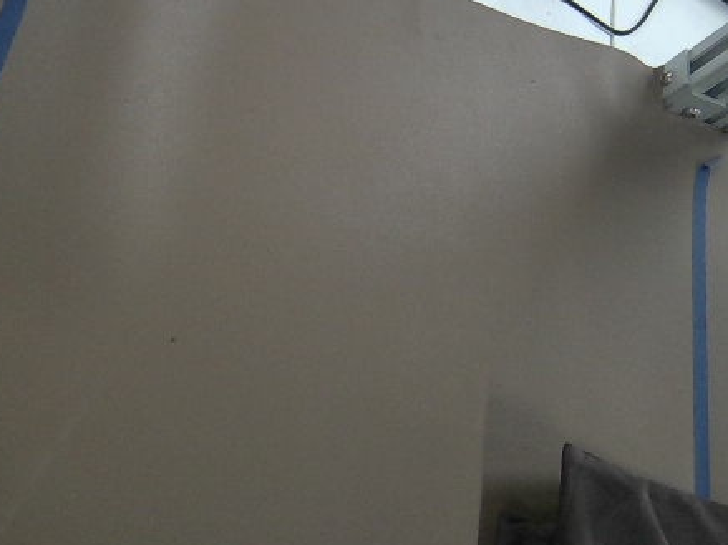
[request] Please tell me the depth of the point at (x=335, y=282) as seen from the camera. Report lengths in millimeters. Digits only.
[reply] 379
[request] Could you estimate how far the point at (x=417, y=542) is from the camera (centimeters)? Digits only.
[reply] 36
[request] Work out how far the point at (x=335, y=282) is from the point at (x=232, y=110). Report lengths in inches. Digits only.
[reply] 4
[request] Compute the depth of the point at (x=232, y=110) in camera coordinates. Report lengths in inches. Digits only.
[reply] 15
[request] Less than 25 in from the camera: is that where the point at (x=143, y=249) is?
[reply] Yes
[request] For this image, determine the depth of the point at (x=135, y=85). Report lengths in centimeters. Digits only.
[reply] 37
